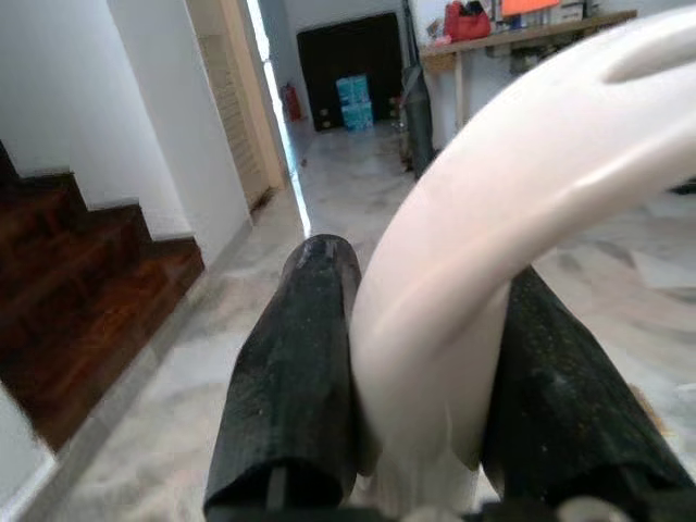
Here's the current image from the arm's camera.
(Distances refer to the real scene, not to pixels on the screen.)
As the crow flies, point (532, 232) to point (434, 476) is 4 cm.
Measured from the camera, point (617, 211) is 6 cm away.
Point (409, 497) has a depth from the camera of 7 cm.
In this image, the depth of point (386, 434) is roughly 6 cm.
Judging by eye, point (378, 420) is 6 cm from the camera.
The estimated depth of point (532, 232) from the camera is 6 cm.
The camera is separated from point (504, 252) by 6 cm.
